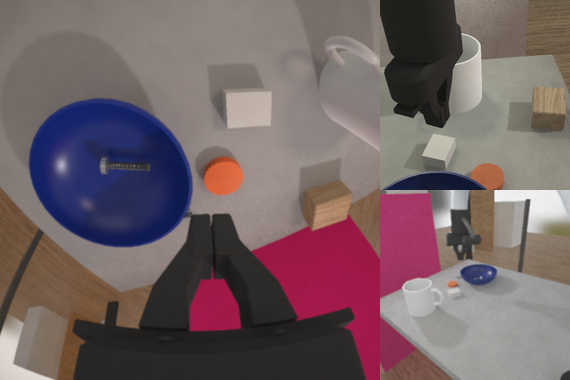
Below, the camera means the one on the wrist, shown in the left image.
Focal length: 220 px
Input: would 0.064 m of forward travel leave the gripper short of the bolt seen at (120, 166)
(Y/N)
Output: Y
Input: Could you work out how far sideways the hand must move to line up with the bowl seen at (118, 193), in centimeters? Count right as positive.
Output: -9.8
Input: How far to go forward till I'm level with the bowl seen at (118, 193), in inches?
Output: 4.6
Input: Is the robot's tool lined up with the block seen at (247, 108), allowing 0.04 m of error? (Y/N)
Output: N
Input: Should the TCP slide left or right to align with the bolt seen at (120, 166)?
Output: left
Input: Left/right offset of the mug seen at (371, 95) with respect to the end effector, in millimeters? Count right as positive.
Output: +127
